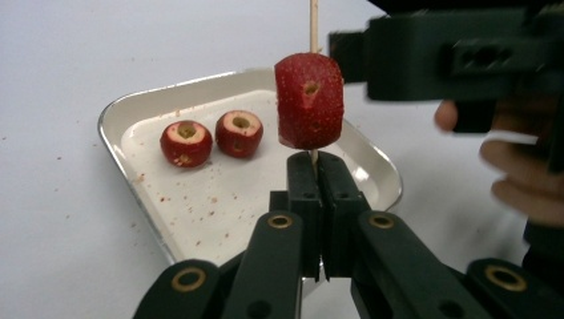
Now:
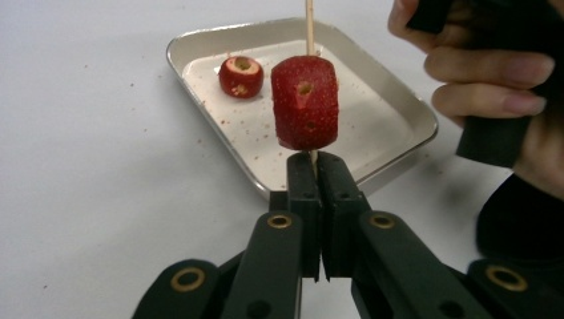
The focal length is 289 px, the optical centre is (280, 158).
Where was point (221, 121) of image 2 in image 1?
[160, 198]
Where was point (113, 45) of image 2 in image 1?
[44, 109]
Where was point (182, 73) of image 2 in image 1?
[121, 140]
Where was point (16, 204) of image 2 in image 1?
out of view
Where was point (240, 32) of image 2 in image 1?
[189, 89]
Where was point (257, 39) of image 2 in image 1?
[210, 93]
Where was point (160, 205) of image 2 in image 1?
out of view
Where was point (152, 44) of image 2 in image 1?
[91, 105]
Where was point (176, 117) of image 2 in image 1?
[108, 196]
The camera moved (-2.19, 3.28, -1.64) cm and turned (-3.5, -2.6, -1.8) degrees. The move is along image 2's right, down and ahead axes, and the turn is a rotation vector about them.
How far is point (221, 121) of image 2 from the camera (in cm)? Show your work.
Same point in image 1: (160, 198)
Lens distortion: small
Without the rotation = (160, 198) rotated by (3.5, 2.6, 1.8) degrees = (175, 176)
Parallax in y = 176 - 121 = 55 px
Pixels from centre = 176 - 158 = 18 px
Depth = (focal length * move down - pixels from centre * move ahead) / parallax = (289 * 3.28 - 18 * (-1.64)) / 55 = (947.92 - (-29.52)) / 55 = 977.44 / 55 = 17.8 cm
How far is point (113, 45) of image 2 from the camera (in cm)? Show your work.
Same point in image 1: (44, 109)
Lens distortion: small
Without the rotation = (44, 109) rotated by (3.5, 2.6, 1.8) degrees = (64, 86)
Parallax in x = 64 - 113 = -49 px
Pixels from centre = 64 - 280 = -216 px
Depth = (focal length * move right - pixels from centre * move ahead) / parallax = (289 * (-2.19) - (-216) * (-1.64)) / (-49) = (-632.91 - 354.24) / (-49) = -987.15 / (-49) = 20.1 cm
